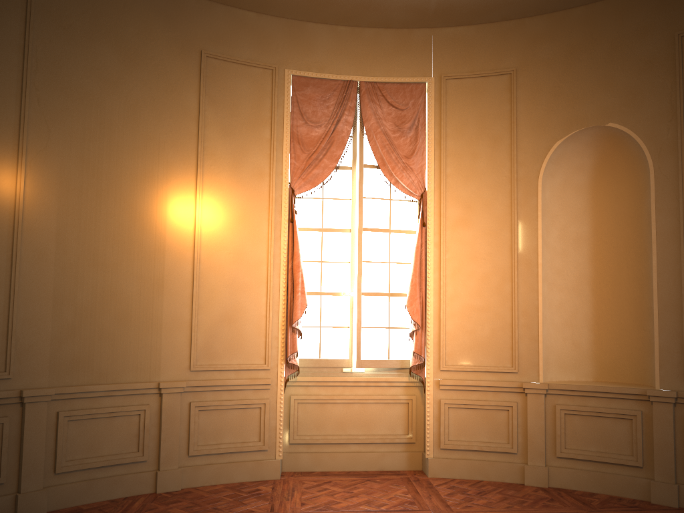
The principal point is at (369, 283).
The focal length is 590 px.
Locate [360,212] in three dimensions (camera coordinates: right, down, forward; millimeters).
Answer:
(-86, -689, 5688)

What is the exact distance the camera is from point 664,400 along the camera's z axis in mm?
4661

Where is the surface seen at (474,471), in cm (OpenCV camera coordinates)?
(95, 169, 533)

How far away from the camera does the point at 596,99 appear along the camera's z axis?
5200mm

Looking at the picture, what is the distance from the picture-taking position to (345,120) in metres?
5.64

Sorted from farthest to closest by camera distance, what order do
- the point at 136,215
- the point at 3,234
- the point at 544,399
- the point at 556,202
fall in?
the point at 556,202, the point at 544,399, the point at 136,215, the point at 3,234

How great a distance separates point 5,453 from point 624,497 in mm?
4664

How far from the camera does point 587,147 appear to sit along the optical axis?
17.9 ft

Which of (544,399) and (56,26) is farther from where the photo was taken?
(544,399)

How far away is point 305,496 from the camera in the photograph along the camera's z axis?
4737 millimetres

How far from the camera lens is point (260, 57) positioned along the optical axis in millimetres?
5490

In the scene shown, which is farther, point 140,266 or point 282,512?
point 140,266

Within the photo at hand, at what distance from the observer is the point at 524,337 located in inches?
210

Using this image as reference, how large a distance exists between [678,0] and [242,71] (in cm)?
375

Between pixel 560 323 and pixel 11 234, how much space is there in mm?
4536

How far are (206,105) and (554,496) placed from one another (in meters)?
4.45

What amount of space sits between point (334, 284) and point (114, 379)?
2118 mm

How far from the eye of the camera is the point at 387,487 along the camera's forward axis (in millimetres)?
5024

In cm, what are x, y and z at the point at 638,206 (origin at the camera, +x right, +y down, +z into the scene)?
(239, -68, 526)

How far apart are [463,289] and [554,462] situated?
5.60ft

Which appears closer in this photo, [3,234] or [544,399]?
[3,234]

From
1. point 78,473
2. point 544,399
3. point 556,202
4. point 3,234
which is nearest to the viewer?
point 3,234

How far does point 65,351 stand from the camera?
4431 mm
